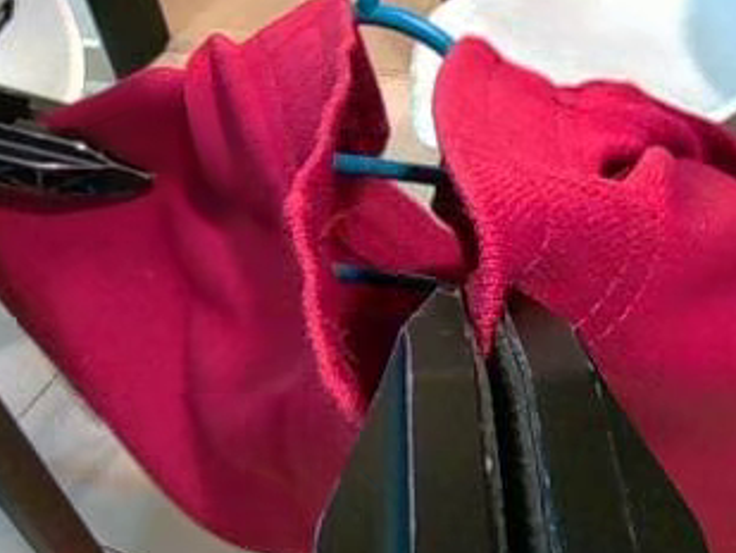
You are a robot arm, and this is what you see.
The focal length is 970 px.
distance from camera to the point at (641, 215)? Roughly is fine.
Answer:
12 cm.
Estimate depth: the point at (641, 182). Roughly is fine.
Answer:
12 cm.
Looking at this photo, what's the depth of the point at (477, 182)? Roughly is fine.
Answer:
11 cm.
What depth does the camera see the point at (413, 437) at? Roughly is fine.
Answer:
8 cm.
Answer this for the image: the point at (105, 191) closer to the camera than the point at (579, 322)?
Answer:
No.
